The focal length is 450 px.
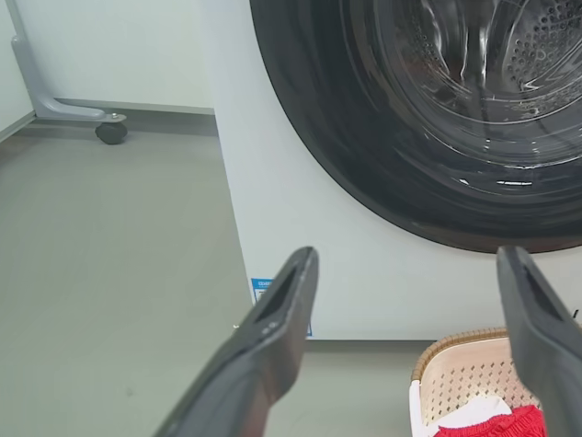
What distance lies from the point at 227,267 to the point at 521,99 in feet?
1.91

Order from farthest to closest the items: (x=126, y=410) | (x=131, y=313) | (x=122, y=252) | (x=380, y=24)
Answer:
(x=122, y=252), (x=131, y=313), (x=126, y=410), (x=380, y=24)

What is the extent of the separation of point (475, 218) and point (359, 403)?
0.30 meters

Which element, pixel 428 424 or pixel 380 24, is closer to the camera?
pixel 380 24

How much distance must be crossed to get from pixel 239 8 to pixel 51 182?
85.4cm

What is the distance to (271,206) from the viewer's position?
531 millimetres

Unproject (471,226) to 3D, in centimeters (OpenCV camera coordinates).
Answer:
(18.8, 0.8, 44.7)

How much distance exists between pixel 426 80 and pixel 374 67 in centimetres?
5.7

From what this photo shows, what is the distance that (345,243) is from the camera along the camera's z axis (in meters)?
0.54

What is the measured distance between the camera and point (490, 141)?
434mm

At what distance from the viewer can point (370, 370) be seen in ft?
2.05

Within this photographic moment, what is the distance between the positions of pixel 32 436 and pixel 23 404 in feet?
0.18

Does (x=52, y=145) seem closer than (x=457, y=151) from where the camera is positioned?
No

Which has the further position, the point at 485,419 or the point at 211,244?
the point at 211,244

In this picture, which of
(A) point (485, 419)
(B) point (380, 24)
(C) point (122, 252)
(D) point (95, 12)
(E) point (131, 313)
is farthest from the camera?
(D) point (95, 12)

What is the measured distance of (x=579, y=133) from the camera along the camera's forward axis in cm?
41.9

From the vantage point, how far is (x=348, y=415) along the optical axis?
22.50 inches

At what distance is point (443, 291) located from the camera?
1.801ft

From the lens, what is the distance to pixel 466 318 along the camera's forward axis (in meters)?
0.57

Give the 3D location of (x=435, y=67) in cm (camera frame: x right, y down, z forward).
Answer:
(13.8, -14.7, 42.2)

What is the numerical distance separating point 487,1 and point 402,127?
0.14 metres

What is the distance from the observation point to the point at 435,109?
1.412 ft

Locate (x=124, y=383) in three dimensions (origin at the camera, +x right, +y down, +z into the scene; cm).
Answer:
(-21.9, 22.3, 65.4)
